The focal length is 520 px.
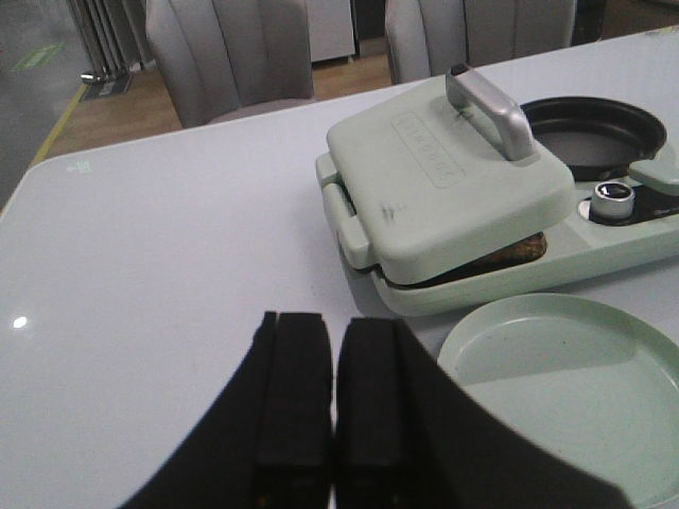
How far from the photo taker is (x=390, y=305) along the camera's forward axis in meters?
0.433

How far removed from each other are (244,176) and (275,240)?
17.2 cm

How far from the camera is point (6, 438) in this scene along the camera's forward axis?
42.2 cm

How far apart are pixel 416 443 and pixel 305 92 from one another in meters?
1.710

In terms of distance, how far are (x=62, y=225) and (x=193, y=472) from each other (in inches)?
28.06

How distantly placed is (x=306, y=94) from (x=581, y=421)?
149.7 centimetres

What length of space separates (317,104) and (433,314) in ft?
1.850

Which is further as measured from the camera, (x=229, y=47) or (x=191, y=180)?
(x=229, y=47)

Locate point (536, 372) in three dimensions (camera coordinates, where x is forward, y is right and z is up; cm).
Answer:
(40.3, 15.1, -10.9)

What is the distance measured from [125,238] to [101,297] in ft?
0.356

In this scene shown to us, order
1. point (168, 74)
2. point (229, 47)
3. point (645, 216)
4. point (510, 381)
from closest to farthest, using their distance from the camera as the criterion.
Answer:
1. point (510, 381)
2. point (645, 216)
3. point (168, 74)
4. point (229, 47)

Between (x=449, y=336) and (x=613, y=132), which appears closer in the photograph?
(x=449, y=336)

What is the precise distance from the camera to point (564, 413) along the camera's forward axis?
0.373 m

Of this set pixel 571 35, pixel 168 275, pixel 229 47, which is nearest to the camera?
pixel 168 275

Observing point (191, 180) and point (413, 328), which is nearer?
point (413, 328)

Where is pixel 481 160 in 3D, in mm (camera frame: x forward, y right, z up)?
(441, 119, 59)

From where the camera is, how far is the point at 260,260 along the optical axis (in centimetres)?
57.2

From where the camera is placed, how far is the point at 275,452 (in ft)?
0.244

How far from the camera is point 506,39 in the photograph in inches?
53.11

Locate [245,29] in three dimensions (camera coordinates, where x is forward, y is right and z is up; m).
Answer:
(1.619, -0.294, 0.624)

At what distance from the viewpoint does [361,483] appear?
0.077m

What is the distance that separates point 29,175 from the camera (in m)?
0.822

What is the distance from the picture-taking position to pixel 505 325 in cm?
44.0
